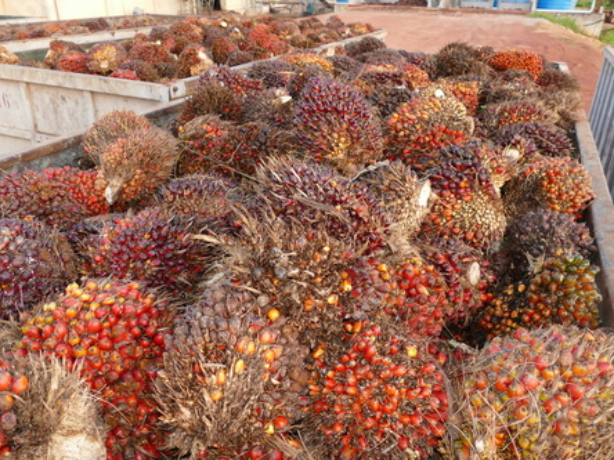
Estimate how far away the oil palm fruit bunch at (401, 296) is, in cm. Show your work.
Edges: (342, 274), (447, 310)
True size ≈ 38.7 cm
Size in pixels = √((447 − 342)² + (310 − 274)²) = 111 px
Focal length ≈ 460 px
Depth = focal length × true size / size in pixels = 460 × 38.7 / 111 = 160.4 cm
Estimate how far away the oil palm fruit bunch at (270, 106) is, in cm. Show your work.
Edges: (243, 108), (292, 108)
True size ≈ 30.3 cm
Size in pixels = 292 − 243 = 49 px
Depth = focal length × true size / size in pixels = 460 × 30.3 / 49 = 284.4 cm
